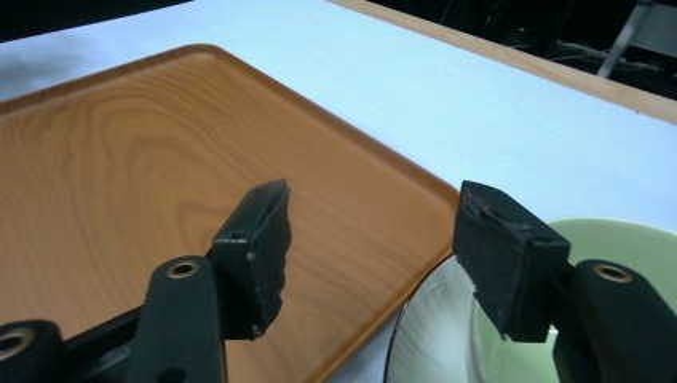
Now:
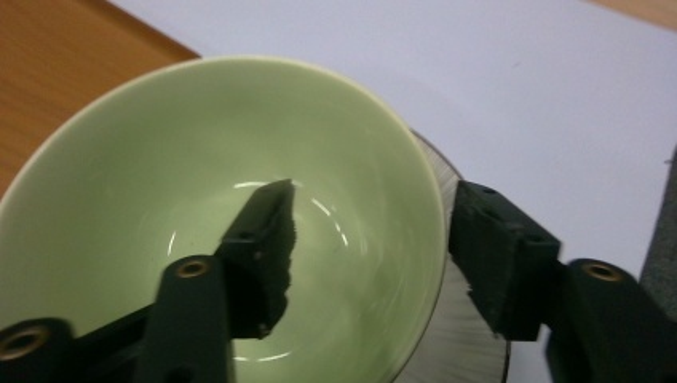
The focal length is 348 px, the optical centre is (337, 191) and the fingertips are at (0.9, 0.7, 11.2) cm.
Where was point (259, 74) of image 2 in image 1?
[628, 234]
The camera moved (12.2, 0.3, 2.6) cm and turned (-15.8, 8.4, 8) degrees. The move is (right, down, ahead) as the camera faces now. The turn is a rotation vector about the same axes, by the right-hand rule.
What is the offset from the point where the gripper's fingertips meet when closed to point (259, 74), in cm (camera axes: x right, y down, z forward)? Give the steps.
Match in image 1: (628, 234)
Lens distortion: small
With the camera's turn undone = (628, 234) rotated by (15.8, -8.4, -8) degrees = (551, 104)
Parallax in x = 551 - 259 = 292 px
Pixels from centre = 551 - 337 = 214 px
Depth = (focal length × move right - pixels from centre × move ahead) / parallax = (348 × 12.2 - 214 × 2.6) / 292 = (4245.6 - 556.4) / 292 = 3689.2 / 292 = 12.6 cm
Right of the camera = (x - centre x) × depth / focal length = (259 - 337) × 12.6 / 348 = -2.8 cm
Down from the camera = (y - centre y) × depth / focal length = (74 - 191) × 12.6 / 348 = -4.2 cm
From the fingertips = (right, down, depth) - fingertips = (-2.8, -4.2, 12.6) - (0.9, 0.7, 11.2) = (-3.7, -4.9, 1.4) cm
Between the fingers? no
